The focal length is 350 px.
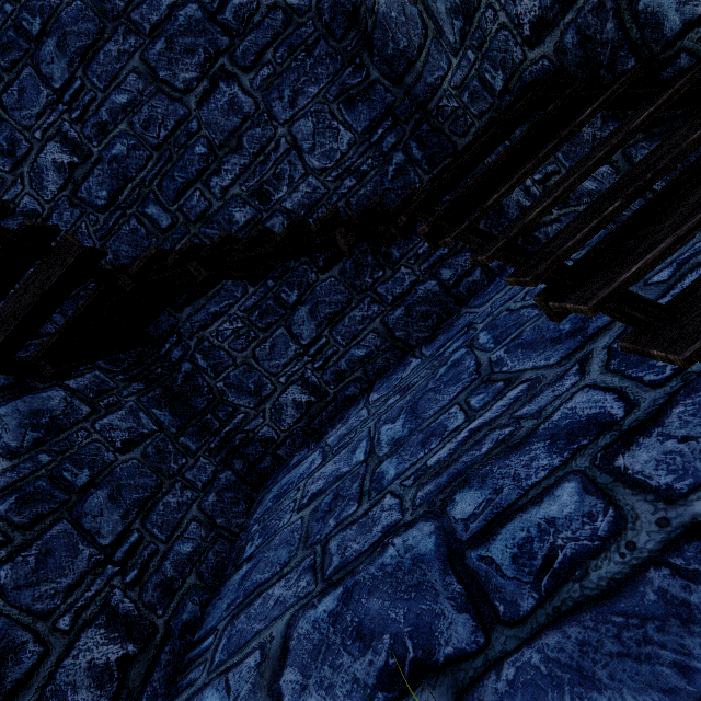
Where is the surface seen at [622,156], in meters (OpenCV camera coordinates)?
(2.37, -1.69, 3.05)

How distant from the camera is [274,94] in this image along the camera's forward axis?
198 inches

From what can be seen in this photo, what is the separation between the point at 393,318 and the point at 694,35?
4.06 m

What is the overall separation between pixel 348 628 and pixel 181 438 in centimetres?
418

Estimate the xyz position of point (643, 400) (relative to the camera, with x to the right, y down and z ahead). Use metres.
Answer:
(1.56, 0.27, 1.87)

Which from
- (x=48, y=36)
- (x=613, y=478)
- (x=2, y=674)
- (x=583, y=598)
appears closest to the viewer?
(x=583, y=598)

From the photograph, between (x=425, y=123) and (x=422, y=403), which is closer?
(x=422, y=403)

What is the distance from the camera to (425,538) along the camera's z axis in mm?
2254

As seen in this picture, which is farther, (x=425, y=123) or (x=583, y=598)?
(x=425, y=123)

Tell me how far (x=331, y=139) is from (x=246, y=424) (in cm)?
471

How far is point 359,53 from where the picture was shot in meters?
4.88

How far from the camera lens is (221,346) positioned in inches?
227

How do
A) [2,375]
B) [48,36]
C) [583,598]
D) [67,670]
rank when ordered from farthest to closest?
[48,36]
[2,375]
[67,670]
[583,598]

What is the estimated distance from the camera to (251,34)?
4891mm

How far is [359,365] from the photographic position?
5.83 m

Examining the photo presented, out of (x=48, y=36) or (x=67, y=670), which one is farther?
(x=48, y=36)

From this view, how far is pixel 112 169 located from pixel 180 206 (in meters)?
1.10

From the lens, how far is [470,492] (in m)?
2.28

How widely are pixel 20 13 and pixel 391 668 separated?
27.7 feet

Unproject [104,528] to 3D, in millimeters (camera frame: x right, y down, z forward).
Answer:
(-2524, 1827, 3598)

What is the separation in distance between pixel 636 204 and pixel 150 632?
6074 millimetres

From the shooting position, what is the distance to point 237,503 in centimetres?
535

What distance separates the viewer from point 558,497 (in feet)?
5.88
